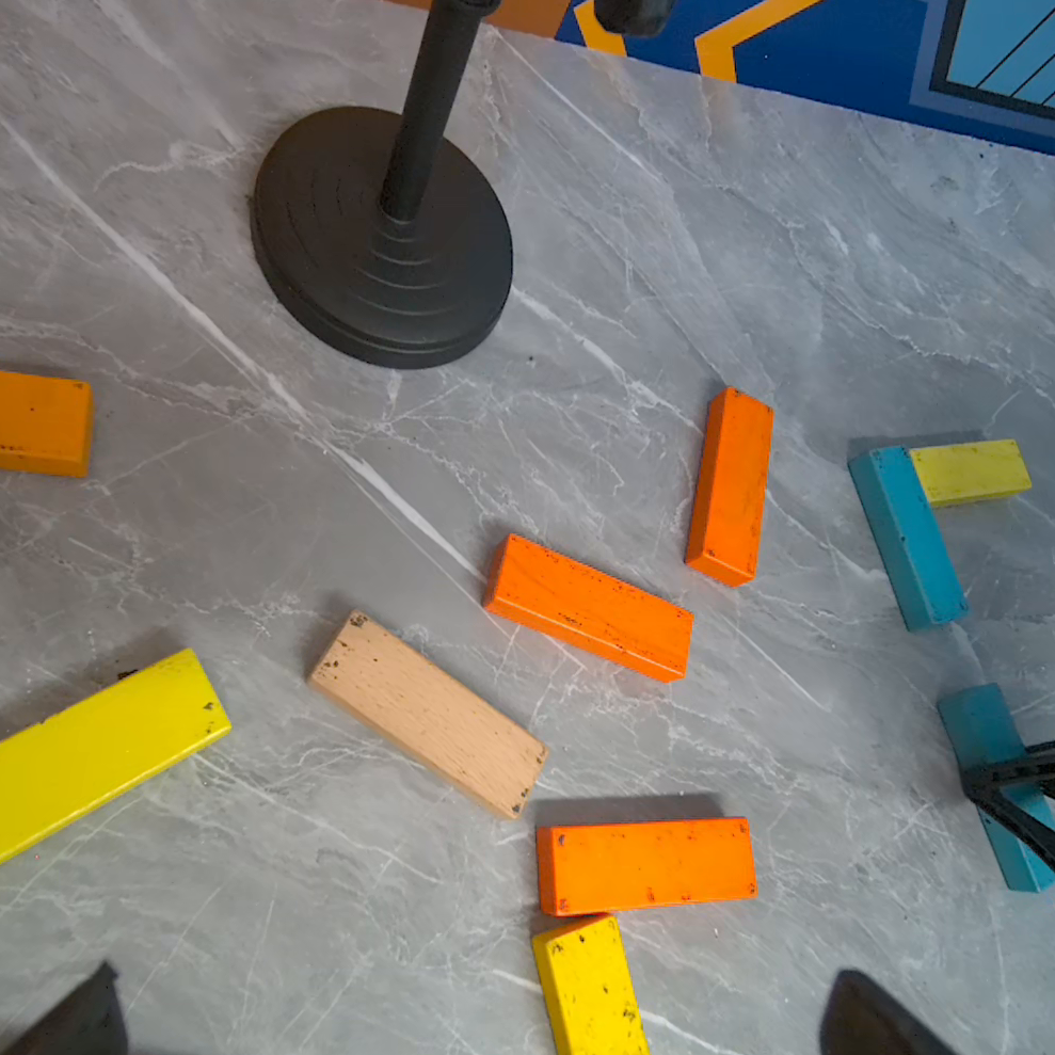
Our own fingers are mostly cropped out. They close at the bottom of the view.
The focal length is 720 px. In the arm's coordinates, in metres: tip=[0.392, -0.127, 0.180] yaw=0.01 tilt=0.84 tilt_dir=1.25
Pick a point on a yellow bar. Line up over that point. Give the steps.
Yellow bar: at (969, 472)
Spot straight below the gripper: (314, 918)
Error right in the image ≈ 0.340 m
Error up in the image ≈ 0.208 m
Image right, in the arm's axes = (cos(yaw), sin(yaw)) = (cos(0.01), sin(0.01)) = (1.000, 0.010)
Image up, in the arm's axes = (-sin(yaw), cos(yaw)) = (-0.010, 1.000)
Move = error right * image right + error up * image up = 0.340 * (1.000, 0.010) + 0.208 * (-0.010, 1.000) = (0.338, 0.211) m
New position = tip + move = (0.392, -0.127) + (0.338, 0.211) = (0.730, 0.084) m
Length of the move = sqrt(0.338^2 + 0.211^2) = 0.398 m
Lined up to begin with (within 0.02 m)? 0.398 >= 0.02, so no
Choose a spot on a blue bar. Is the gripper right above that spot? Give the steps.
Blue bar: at (906, 538)
Spot straight below the gripper: (314, 918)
Error right in the image ≈ 0.284 m
Error up in the image ≈ 0.162 m
Image right, in the arm's axes = (cos(yaw), sin(yaw)) = (cos(0.01), sin(0.01)) = (1.000, 0.010)
Image up, in the arm's axes = (-sin(yaw), cos(yaw)) = (-0.010, 1.000)
Move = error right * image right + error up * image up = 0.284 * (1.000, 0.010) + 0.162 * (-0.010, 1.000) = (0.282, 0.165) m
New position = tip + move = (0.392, -0.127) + (0.282, 0.165) = (0.674, 0.038) m
Length of the move = sqrt(0.282^2 + 0.165^2) = 0.327 m
Lined up (within 0.02 m)? 0.327 >= 0.02, so no
